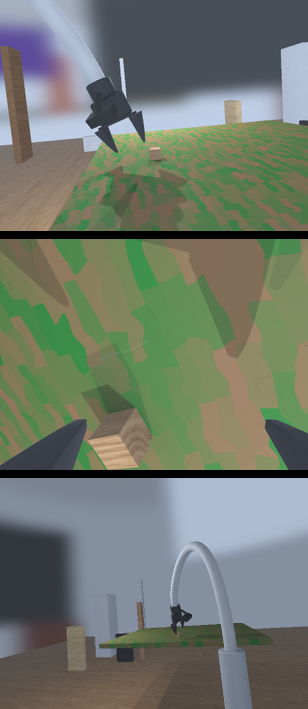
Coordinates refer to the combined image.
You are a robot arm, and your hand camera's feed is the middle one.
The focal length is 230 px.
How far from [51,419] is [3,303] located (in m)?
0.10

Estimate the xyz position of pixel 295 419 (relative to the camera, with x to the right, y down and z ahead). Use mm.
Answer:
(77, 36, 127)

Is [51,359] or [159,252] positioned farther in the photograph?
[51,359]

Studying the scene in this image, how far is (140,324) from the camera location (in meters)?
0.13

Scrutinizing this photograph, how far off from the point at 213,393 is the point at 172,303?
58 millimetres

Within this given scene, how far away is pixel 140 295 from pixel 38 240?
0.07 m

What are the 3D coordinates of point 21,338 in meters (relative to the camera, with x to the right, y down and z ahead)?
(-0.099, -0.012, 0.173)

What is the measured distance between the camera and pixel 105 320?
14.1cm

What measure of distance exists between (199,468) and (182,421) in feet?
0.14

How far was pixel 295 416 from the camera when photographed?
4.97 inches

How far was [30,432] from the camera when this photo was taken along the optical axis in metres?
0.22

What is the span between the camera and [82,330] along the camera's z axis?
0.15m

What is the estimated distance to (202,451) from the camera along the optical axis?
160 millimetres

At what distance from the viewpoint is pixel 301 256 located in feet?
0.32

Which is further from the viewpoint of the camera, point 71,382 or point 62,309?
point 71,382

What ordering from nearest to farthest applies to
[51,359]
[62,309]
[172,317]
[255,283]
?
[255,283] < [172,317] < [62,309] < [51,359]

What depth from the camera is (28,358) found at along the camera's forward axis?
0.590 ft
